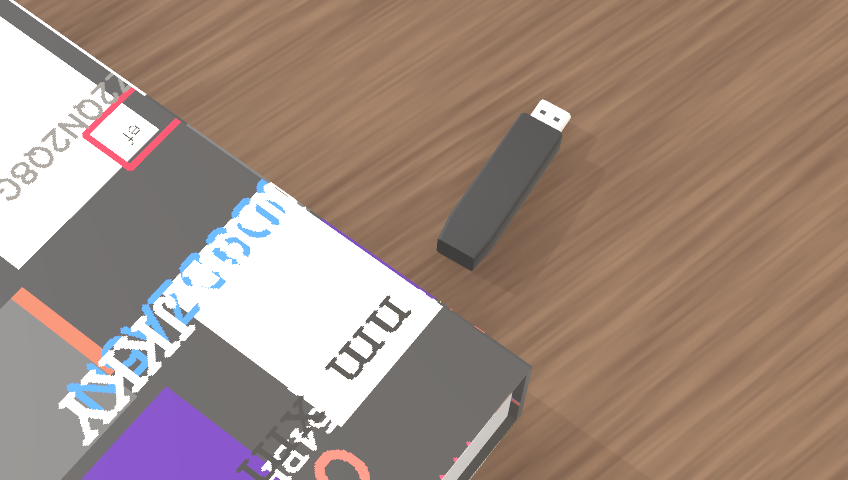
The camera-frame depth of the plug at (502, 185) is 35.3 cm.
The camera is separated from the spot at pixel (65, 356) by 30.9 cm.
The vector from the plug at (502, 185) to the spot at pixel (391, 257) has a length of 3.0 cm.
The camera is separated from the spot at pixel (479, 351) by 31.2 cm.
